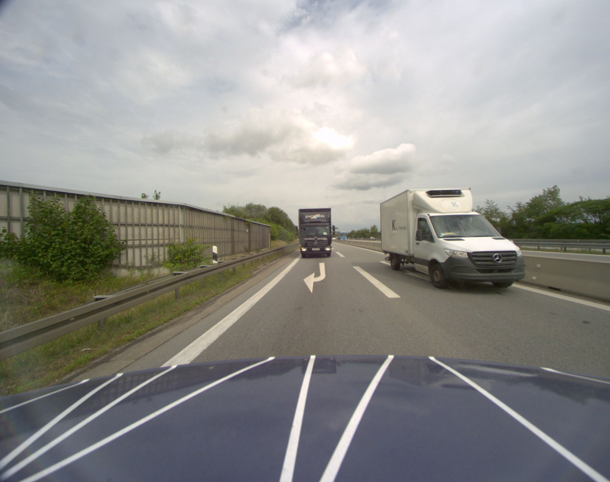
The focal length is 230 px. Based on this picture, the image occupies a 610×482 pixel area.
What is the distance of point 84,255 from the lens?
6.52 m

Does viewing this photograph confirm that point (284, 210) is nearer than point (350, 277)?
No

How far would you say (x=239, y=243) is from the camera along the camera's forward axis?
1649 centimetres

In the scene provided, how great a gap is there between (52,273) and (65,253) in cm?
55

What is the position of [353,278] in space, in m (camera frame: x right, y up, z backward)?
(1.96, -1.47, -9.06)

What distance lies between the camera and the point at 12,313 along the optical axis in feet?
16.6

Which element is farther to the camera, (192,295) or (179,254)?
(179,254)

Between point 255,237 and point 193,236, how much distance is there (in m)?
10.2

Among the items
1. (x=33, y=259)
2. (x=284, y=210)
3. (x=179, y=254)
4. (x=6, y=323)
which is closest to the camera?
(x=6, y=323)

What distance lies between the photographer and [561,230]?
38.8 m

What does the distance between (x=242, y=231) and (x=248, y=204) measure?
3454 cm

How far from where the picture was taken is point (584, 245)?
15.0m

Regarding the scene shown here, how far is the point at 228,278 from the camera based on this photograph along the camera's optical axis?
9.48 meters

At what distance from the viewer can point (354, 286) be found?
7559 millimetres

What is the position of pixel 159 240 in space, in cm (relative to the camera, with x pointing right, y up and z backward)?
(-549, 1, -903)

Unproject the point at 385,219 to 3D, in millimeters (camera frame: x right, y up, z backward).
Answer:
(3750, 986, -10470)

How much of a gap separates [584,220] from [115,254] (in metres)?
60.4

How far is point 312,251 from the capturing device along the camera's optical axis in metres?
17.1

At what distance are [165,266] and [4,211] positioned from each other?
13.6ft

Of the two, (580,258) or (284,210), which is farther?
(284,210)

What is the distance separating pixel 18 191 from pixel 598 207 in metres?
61.9

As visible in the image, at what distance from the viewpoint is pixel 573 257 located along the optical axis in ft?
45.1

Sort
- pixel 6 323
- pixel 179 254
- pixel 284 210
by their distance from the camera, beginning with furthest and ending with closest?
1. pixel 284 210
2. pixel 179 254
3. pixel 6 323
